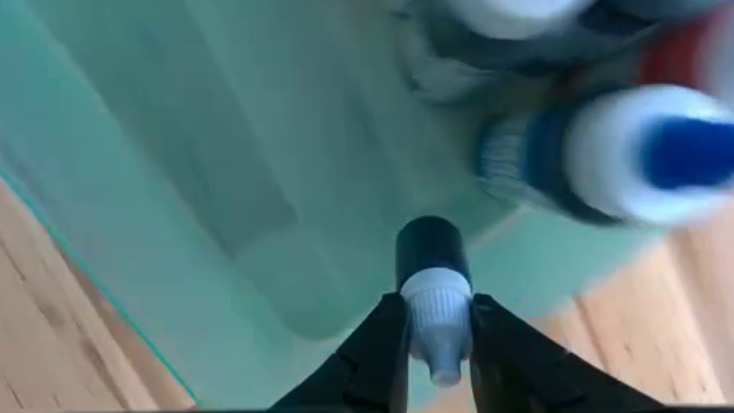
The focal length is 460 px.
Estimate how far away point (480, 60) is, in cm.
11.1
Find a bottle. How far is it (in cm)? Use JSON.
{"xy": [635, 155], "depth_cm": 8.8}
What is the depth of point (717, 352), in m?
0.21
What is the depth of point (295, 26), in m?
0.17
